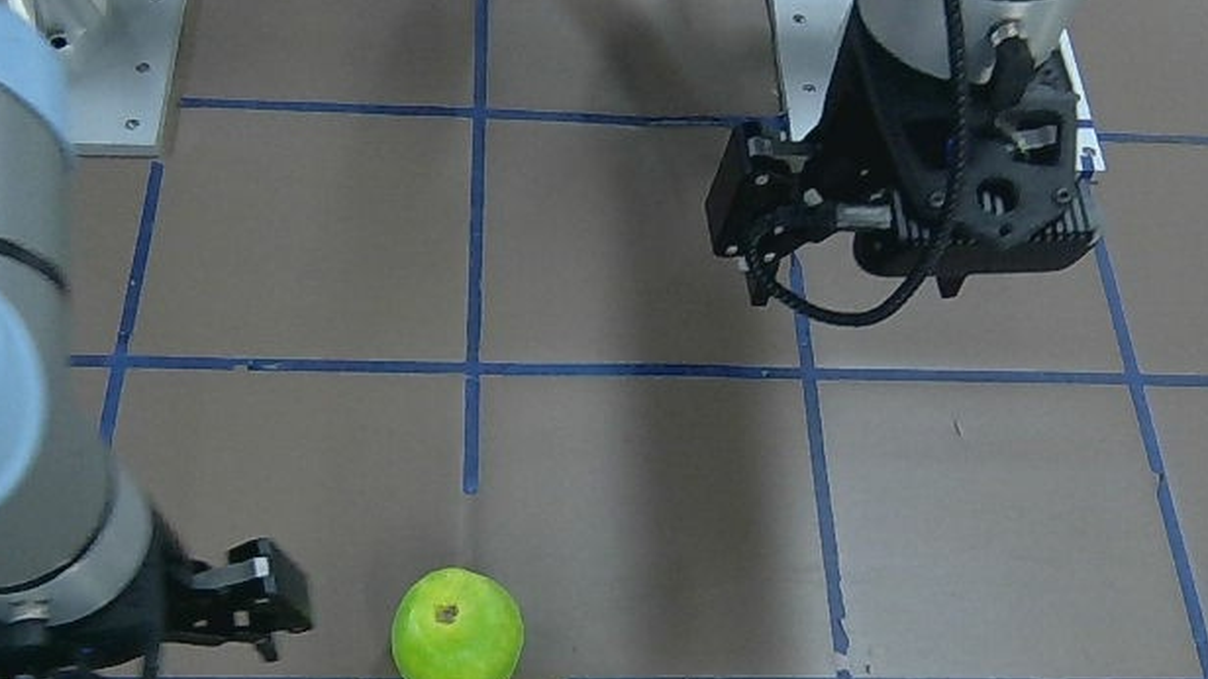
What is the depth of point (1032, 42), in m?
0.471
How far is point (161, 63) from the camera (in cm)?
108.9
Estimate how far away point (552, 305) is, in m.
0.998
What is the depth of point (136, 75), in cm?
108.4
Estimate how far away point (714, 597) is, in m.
0.890
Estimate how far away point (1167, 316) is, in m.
1.027
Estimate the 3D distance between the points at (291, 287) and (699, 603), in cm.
37.7
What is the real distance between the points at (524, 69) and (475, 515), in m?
0.415
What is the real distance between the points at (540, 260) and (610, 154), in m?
0.122
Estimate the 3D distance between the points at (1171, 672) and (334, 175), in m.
0.692
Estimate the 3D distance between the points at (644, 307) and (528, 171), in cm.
15.9
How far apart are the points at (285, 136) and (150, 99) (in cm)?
11.0
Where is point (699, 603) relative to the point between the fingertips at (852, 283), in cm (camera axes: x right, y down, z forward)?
-5.3, 17.4, 23.3
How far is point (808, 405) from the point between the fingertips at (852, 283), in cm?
32.1
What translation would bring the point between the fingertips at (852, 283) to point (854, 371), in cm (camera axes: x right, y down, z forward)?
6.8, 1.6, 33.2
